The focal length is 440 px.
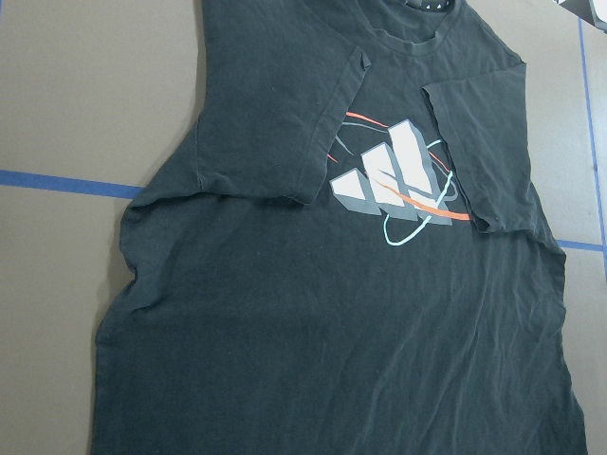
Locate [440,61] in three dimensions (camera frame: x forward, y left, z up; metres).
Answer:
(0.534, -0.165, 0.205)

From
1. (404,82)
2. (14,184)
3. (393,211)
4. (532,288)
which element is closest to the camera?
(14,184)

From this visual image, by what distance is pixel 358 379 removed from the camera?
15.95 inches

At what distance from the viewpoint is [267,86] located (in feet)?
1.313

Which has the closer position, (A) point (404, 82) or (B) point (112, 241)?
(B) point (112, 241)

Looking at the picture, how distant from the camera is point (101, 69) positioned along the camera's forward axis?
0.330m

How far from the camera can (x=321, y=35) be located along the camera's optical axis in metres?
0.443

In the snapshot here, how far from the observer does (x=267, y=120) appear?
39.3 cm

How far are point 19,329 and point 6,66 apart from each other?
6.94 inches

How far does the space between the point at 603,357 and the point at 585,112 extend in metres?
0.381

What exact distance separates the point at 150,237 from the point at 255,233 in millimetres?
87

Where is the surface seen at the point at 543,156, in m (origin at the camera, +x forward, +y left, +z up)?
(0.624, -0.340, 0.104)

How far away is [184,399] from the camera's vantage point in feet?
1.065

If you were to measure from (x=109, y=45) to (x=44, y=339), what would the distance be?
218 mm

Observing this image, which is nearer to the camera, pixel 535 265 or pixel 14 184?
pixel 14 184

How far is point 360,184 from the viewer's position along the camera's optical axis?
1.455 feet

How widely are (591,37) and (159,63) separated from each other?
0.758 metres

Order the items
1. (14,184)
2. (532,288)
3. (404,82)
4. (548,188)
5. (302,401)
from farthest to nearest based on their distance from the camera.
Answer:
(548,188) → (532,288) → (404,82) → (302,401) → (14,184)

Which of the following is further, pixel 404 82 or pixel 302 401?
pixel 404 82

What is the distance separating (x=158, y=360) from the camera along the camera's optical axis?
319 mm

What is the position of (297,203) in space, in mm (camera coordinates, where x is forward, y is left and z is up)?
(400, 6, 24)

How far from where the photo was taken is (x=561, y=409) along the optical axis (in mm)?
556

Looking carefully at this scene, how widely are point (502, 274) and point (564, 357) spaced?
0.533ft
